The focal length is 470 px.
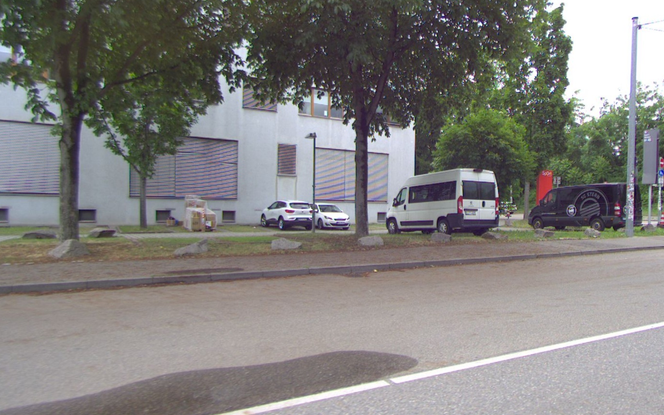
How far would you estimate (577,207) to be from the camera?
2229 centimetres

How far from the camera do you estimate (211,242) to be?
41.8 ft

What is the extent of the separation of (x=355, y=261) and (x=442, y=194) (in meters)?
7.77

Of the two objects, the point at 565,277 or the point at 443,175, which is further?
the point at 443,175

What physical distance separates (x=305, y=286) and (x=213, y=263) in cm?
267

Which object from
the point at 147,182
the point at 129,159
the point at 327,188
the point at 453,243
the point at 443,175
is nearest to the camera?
the point at 453,243

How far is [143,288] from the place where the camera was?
789 cm

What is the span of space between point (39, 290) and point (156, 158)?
2106 cm

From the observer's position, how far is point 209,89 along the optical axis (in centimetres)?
1396

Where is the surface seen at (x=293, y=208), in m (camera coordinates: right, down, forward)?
(-2.01, 0.06, 25.85)

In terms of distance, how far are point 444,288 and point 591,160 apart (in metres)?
51.7

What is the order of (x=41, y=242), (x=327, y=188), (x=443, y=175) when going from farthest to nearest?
(x=327, y=188) > (x=443, y=175) > (x=41, y=242)

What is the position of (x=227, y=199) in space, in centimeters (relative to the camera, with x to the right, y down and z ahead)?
(-619, -48, 2939)

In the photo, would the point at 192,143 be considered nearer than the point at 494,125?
No

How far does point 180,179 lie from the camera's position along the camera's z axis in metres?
28.3

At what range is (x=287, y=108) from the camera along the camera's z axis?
30877 mm

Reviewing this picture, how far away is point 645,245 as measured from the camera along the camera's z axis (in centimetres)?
1514

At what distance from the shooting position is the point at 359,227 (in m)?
15.4

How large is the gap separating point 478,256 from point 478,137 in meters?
9.92

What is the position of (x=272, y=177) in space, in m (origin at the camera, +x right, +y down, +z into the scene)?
(-3.65, -1.80, 30.56)

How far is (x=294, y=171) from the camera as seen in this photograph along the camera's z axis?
3115cm

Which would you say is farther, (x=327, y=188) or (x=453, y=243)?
(x=327, y=188)

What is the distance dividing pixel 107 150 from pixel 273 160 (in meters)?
9.01
